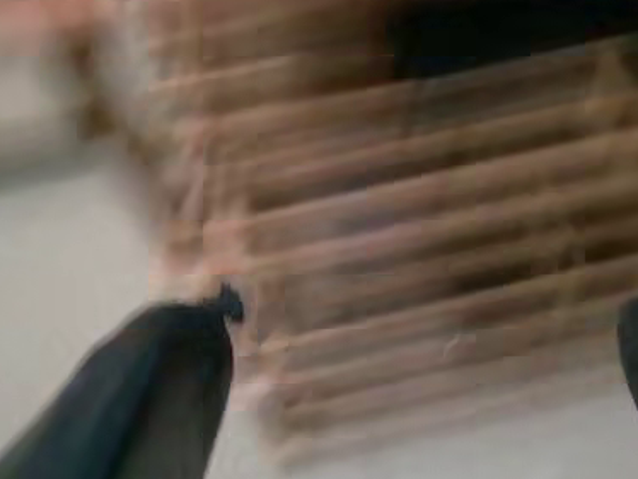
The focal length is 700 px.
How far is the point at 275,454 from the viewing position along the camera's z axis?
81.8cm

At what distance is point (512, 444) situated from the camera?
0.786 meters

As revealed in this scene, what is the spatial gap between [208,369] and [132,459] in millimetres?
25

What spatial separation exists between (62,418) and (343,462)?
0.777 m

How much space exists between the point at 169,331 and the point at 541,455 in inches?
30.65

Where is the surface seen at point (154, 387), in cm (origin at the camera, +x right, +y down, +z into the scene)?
(-1.7, 1.6, 7.4)

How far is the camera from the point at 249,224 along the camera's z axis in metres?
0.431

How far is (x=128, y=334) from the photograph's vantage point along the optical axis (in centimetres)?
8.2

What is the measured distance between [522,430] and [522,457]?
3.1 cm

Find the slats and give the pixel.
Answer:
(505,195)

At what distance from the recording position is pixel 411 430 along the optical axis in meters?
0.812

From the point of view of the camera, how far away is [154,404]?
0.074 meters

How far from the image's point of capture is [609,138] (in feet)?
1.419

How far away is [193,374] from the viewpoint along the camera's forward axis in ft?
0.284

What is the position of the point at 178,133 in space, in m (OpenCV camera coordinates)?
(-0.072, -0.054, 0.364)
